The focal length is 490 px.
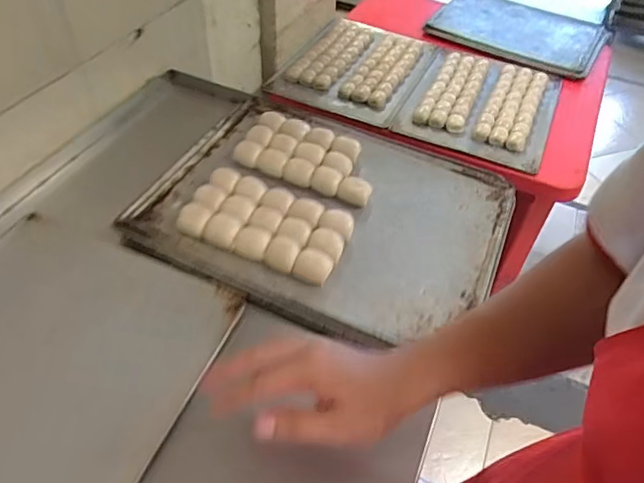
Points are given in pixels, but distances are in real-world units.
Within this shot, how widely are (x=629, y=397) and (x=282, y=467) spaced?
0.354m

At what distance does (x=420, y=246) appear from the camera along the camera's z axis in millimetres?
667

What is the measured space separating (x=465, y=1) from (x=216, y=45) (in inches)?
36.07

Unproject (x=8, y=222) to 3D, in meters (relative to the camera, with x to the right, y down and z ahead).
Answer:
(-0.434, -0.026, 0.676)

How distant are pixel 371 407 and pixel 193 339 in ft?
0.805

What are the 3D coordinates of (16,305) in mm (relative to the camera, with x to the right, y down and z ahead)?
(-351, 73, 567)

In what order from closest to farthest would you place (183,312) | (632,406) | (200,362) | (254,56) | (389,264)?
(632,406)
(200,362)
(183,312)
(389,264)
(254,56)

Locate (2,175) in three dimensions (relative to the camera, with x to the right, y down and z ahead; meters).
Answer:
(-0.491, -0.101, 0.748)

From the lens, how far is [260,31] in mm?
1204

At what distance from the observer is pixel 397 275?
0.629 meters

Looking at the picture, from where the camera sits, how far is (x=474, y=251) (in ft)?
2.156

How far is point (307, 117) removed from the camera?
831 millimetres

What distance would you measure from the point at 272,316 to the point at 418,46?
1098 millimetres

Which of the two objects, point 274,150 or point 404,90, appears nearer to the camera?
point 274,150

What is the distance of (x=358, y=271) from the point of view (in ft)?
2.054

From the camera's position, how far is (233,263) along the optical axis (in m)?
0.616

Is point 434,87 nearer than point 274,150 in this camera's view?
No

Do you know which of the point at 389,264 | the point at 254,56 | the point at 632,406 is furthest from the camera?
the point at 254,56

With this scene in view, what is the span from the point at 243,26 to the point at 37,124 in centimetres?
56.9

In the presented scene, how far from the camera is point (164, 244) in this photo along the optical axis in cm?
63.3

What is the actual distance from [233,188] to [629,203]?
0.483 m

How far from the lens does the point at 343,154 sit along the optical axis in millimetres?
740

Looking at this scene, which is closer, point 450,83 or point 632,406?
point 632,406
